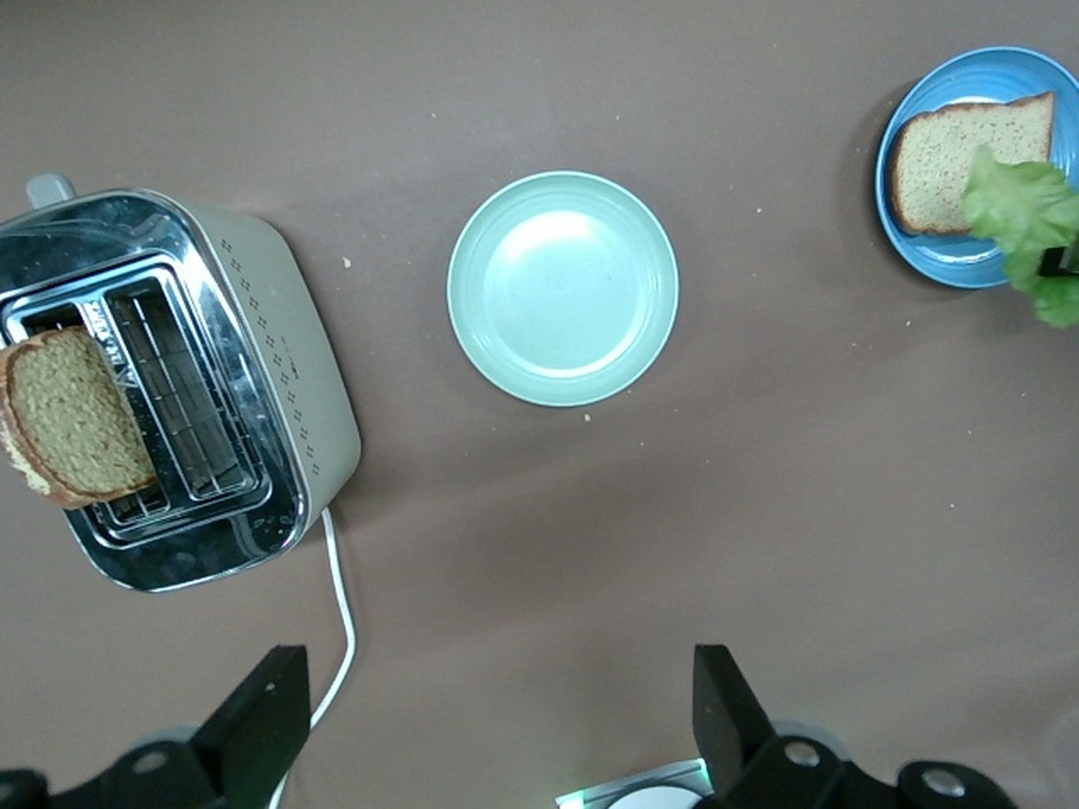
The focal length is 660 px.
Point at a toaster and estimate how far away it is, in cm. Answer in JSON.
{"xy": [189, 290], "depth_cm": 39.2}
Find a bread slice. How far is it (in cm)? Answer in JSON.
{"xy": [69, 430], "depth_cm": 38.1}
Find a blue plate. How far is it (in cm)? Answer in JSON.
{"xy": [990, 75], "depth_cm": 56.1}
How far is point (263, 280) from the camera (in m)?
0.460
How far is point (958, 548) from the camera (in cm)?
65.4
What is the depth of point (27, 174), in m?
0.542
